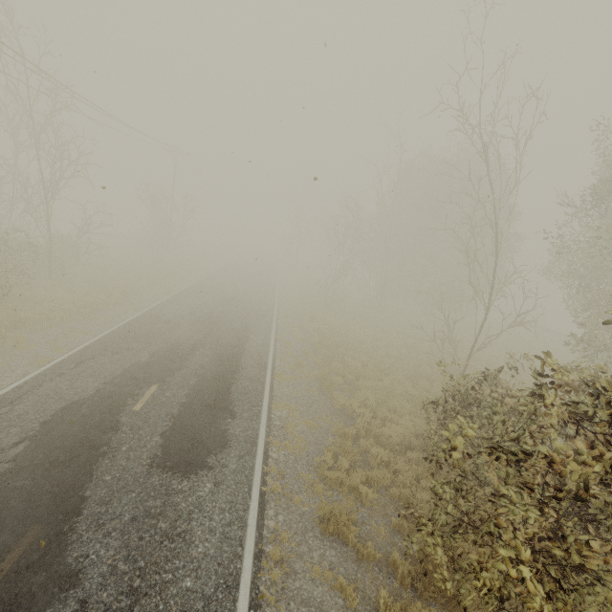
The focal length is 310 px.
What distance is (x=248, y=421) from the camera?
30.5ft

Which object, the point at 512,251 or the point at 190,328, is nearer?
the point at 190,328

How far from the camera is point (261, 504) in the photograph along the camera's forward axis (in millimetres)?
6711

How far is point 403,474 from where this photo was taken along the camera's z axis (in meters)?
8.52

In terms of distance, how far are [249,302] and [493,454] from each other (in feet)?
67.2

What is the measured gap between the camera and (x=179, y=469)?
22.9 feet

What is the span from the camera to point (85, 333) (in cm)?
1317

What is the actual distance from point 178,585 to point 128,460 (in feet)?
9.92

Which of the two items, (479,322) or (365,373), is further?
(479,322)

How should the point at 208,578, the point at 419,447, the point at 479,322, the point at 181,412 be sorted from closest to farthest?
the point at 208,578, the point at 181,412, the point at 419,447, the point at 479,322

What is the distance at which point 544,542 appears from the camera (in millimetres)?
3754

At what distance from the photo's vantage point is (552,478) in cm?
403

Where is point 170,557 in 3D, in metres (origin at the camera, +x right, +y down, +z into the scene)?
(-2.31, 4.29, 5.21)

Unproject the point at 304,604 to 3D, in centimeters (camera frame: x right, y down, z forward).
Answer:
(-2, 502, 514)

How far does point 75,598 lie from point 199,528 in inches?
75.3

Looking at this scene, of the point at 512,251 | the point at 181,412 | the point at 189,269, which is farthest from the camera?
the point at 189,269

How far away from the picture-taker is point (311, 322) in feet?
67.7

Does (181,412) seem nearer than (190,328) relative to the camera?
Yes

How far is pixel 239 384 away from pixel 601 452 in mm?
9991

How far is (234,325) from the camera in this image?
56.5ft

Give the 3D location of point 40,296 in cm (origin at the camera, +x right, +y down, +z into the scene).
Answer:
(-1335, -46, 1540)
